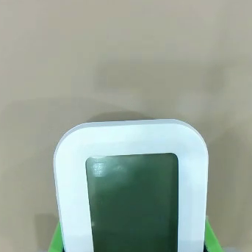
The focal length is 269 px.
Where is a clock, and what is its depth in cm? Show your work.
Location: (131, 213)
Edge pixels: (59, 219), (204, 216)
Size in the image = √((204 - 59)² + (219 - 216)²) = 145 px
Actual size ≈ 6.5 cm
Depth = focal length × actual size / size in the image = 269 × 6.5 / 145 = 12.1 cm
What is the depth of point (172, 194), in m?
0.118
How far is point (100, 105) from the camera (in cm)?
15.8
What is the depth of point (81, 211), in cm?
10.9
